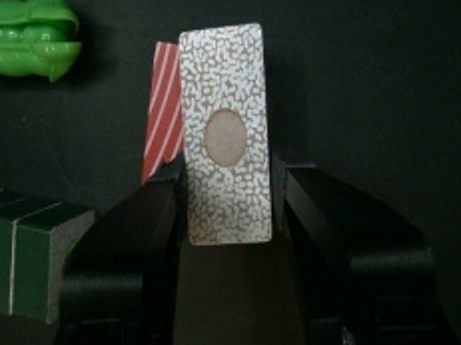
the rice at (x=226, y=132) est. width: 3.4 cm
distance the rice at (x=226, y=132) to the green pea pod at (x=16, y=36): 12.9 cm
